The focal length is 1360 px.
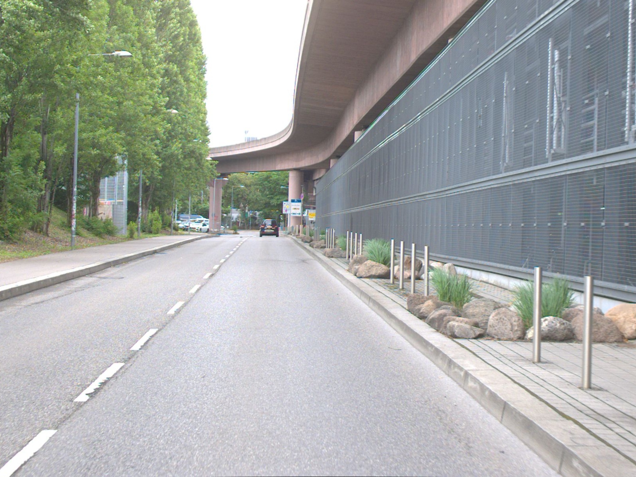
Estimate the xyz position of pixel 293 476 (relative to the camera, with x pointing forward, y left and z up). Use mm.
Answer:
(8290, 152, -1436)

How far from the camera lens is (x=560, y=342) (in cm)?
1516

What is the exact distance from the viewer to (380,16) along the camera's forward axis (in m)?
58.1

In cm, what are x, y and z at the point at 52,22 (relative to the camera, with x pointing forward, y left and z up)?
(4163, 812, 655)

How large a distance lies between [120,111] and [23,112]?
69.6 feet

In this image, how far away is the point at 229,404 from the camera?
11356 mm

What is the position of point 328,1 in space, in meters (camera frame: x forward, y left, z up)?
(55.44, -0.44, 9.58)

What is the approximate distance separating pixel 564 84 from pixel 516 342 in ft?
27.6

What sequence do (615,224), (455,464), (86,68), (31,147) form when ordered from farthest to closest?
(31,147) > (86,68) > (615,224) > (455,464)

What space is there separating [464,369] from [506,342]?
2639mm

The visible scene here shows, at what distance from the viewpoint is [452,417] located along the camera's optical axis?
10.7 metres

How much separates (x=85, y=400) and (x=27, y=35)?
31.5 meters

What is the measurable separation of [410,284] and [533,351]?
11.2m

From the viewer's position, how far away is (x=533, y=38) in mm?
25627

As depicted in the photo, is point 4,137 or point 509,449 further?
point 4,137

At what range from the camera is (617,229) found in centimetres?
1871

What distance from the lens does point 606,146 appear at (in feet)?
64.1

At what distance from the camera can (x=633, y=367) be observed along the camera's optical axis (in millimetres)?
13299

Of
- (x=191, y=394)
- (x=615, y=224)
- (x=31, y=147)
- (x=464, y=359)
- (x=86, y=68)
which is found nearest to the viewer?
(x=191, y=394)

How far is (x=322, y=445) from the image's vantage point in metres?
9.32

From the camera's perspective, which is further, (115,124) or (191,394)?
(115,124)

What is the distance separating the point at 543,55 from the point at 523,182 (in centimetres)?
274

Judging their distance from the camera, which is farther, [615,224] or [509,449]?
[615,224]
